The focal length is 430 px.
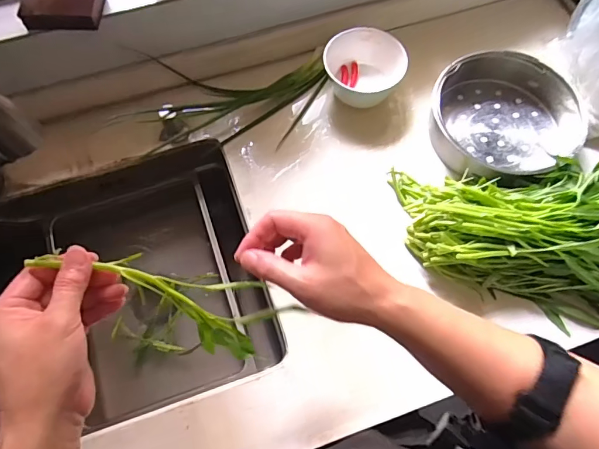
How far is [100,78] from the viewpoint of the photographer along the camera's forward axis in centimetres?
66.5

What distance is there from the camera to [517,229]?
0.529 metres

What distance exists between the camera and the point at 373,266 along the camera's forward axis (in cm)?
34.3

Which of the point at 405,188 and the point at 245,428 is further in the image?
the point at 405,188

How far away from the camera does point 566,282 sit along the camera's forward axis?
55.0cm

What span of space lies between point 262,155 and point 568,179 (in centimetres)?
43.7

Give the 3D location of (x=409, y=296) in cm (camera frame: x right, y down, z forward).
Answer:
(8.5, 5.6, 33.5)

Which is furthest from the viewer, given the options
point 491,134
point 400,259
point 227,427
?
point 491,134

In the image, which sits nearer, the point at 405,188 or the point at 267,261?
the point at 267,261

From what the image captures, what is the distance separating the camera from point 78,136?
660 mm

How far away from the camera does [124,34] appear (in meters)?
0.651

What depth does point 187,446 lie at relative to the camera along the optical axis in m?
0.507

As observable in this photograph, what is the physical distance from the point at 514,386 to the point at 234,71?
0.628m

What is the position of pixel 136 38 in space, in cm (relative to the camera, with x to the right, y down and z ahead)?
(-25.1, -28.6, 66.6)

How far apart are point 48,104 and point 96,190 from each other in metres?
0.149

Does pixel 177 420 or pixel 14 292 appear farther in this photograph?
pixel 177 420

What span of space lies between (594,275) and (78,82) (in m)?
0.756

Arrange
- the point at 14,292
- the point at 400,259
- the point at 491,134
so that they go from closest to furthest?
the point at 14,292
the point at 400,259
the point at 491,134

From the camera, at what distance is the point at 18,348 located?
0.284 meters

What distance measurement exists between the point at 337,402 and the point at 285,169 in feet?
1.120

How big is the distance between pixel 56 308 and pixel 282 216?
17.8 cm

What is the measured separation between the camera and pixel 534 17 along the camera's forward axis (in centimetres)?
81.2

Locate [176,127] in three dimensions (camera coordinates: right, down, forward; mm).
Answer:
(-190, -150, 669)
